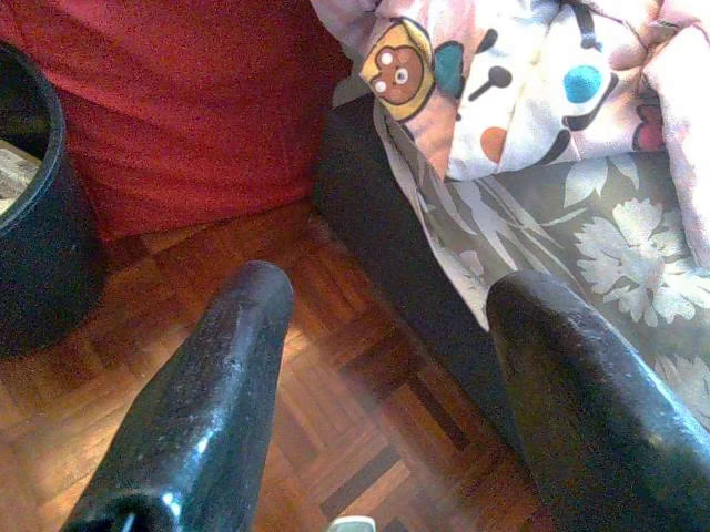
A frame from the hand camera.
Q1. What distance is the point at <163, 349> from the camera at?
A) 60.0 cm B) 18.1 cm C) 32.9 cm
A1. A

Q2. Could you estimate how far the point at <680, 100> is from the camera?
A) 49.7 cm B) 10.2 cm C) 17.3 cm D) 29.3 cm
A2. D

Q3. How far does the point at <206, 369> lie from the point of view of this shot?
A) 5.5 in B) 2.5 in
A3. B

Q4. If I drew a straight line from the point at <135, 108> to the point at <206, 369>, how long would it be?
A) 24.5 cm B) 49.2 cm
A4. B

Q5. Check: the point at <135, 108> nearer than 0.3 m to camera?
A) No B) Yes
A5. A

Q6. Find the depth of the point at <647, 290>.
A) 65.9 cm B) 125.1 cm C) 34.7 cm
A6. C

